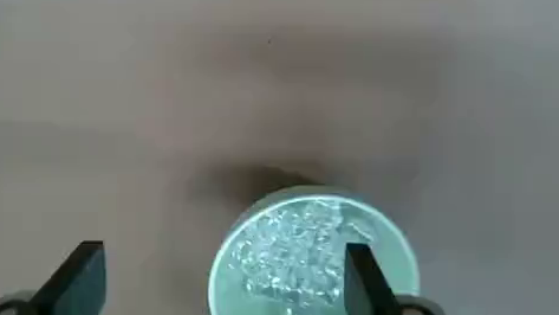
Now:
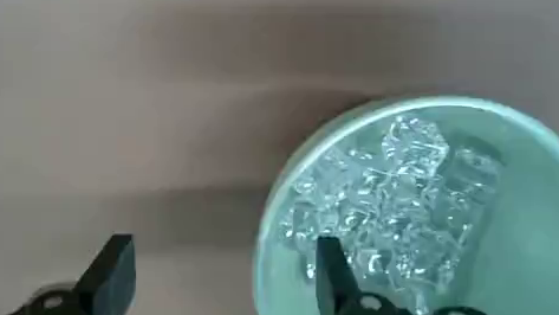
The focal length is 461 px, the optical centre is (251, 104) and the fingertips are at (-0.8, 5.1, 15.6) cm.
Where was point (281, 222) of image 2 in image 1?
[232, 252]
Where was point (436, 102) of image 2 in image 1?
[340, 199]
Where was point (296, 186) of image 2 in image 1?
[245, 230]
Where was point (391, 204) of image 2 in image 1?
[306, 252]
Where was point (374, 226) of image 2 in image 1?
[292, 261]
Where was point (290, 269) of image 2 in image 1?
[234, 284]
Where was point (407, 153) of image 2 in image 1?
[317, 218]
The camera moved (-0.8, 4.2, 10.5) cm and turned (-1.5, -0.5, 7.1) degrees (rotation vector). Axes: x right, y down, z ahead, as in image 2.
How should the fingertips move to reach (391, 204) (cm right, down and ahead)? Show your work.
Same point in image 1: (306, 252)
Lens distortion: small
Without the rotation = (306, 252) rotated by (1.5, 0.5, -7.1) degrees = (327, 231)
Disparity in x = 327 - 391 = -64 px
Pixels from centre = 327 - 251 = 76 px
Depth = (focal length × move right - pixels from centre × move ahead) / disparity = (461 × (-0.8) - 76 × 10.5) / (-64) = (-368.8 - 798) / (-64) = -1166.8 / (-64) = 18.2 cm
Right of the camera = (x - centre x) × depth / focal length = (391 - 251) × 18.2 / 461 = 5.5 cm
Down from the camera = (y - centre y) × depth / focal length = (204 - 104) × 18.2 / 461 = 3.9 cm
From the fingertips = (right, down, depth) - fingertips = (5.5, 3.9, 18.2) - (-0.8, 5.1, 15.6) = (6.3, -1.2, 2.6) cm
Between the fingers? no
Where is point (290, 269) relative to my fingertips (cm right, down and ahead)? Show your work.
Same point in image 1: (234, 284)
Lens distortion: small, but the point shifts too little to triangulate reliably
Depth by eye ≈ 17.8 cm
Right of the camera = (x - centre x) × depth / focal length = (290 - 251) × 17.8 / 461 = 1.5 cm
Down from the camera = (y - centre y) × depth / focal length = (269 - 104) × 17.8 / 461 = 6.4 cm
From the fingertips = (right, down, depth) - fingertips = (1.5, 6.4, 17.8) - (-0.8, 5.1, 15.6) = (2.3, 1.3, 2.2) cm
Between the fingers? no
